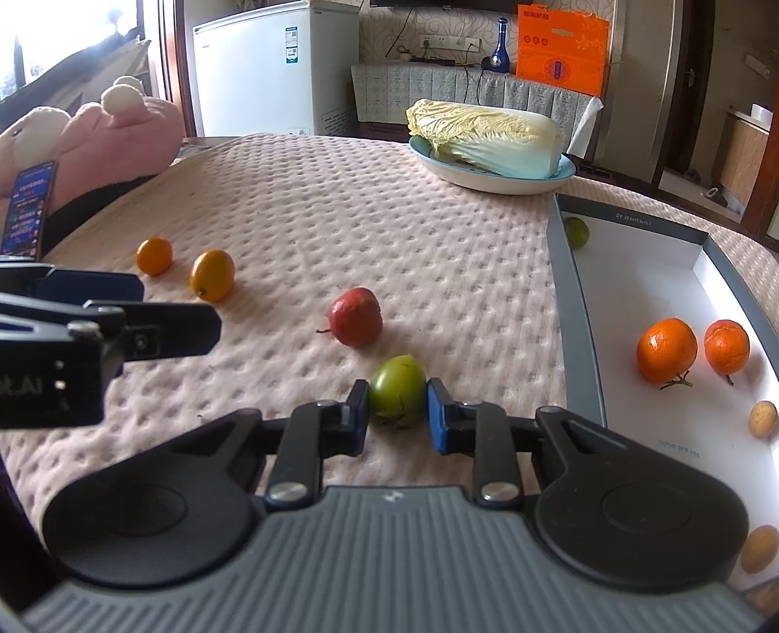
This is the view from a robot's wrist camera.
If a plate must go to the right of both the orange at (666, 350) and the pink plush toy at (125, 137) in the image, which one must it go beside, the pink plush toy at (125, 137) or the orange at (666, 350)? the orange
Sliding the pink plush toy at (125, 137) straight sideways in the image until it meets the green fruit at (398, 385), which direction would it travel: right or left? right
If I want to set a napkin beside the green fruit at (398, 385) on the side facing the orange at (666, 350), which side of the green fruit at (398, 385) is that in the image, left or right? right
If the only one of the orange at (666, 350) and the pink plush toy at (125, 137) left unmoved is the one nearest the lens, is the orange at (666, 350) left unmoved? yes
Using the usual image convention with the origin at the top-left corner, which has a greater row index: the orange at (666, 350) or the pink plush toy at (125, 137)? the orange
